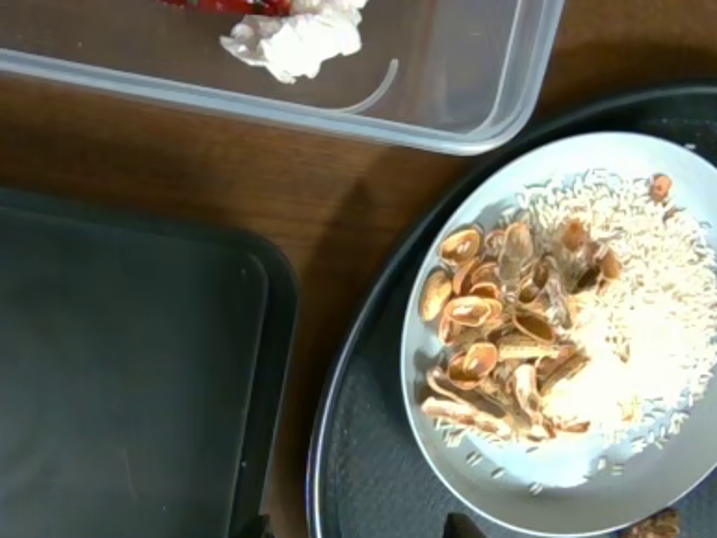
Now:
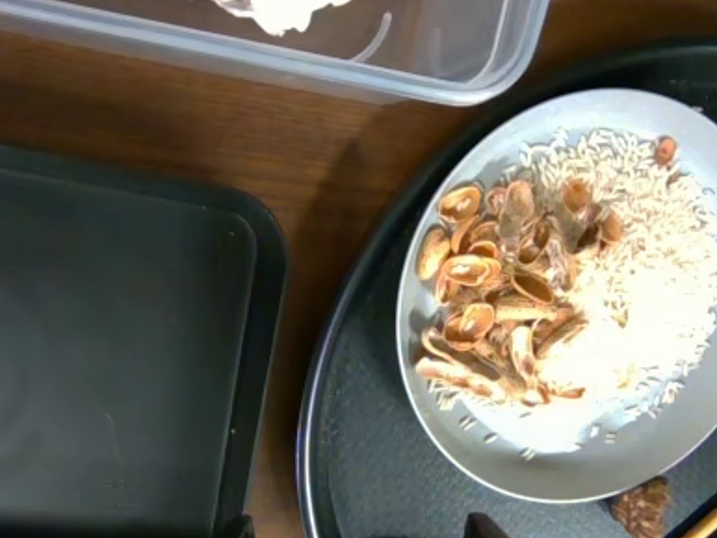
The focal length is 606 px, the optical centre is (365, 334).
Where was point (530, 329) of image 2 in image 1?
[533, 366]
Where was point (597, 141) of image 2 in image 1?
[592, 181]
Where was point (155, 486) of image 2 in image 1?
[166, 519]
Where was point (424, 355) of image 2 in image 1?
[430, 394]
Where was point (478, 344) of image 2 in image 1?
[482, 382]
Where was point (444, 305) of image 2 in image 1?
[448, 345]
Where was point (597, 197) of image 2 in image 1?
[594, 235]
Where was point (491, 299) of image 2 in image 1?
[493, 338]
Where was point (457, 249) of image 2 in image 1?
[459, 291]
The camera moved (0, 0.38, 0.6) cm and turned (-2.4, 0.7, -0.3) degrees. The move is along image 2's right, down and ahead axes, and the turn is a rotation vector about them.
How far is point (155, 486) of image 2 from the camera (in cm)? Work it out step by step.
Same point in image 1: (166, 519)
Lens distortion: small
With the camera's turn undone = (166, 519) rotated by (2.4, -0.7, 0.3) degrees = (159, 491)
Parallax in y = 491 - 486 = 5 px, too small to triangulate
Estimated depth ≈ 26.9 cm
